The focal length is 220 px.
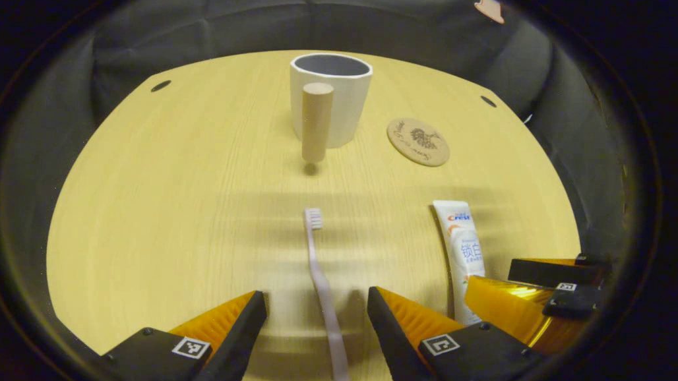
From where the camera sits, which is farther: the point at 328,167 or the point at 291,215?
the point at 328,167

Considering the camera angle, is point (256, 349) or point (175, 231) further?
point (175, 231)

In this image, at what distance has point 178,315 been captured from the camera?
0.12m

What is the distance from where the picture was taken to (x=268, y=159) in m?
0.23

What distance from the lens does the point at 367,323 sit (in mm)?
150

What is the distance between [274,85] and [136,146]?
28.2cm

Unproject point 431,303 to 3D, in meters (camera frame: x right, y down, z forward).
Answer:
(0.097, 0.124, 0.167)

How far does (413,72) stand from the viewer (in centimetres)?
47.4

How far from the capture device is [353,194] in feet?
0.73

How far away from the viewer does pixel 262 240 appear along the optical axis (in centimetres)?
17.9

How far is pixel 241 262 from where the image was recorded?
0.16 m

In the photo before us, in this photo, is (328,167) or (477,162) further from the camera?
(477,162)

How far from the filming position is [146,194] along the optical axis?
7.03 inches

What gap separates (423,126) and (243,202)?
29.0 centimetres

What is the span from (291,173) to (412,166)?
15.3cm

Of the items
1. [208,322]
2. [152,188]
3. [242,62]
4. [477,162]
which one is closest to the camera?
[208,322]

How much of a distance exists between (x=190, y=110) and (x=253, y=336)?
388 millimetres

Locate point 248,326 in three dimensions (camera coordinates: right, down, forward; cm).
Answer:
(-5.2, 9.4, 9.3)

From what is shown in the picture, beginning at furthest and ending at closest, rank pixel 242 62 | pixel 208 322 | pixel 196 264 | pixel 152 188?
pixel 242 62 > pixel 152 188 > pixel 196 264 > pixel 208 322

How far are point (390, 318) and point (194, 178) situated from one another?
249 millimetres

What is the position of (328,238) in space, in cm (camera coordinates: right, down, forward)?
(-1.0, 5.1, 19.1)

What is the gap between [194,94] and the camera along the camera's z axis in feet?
1.01

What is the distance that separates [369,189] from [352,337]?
0.17 meters
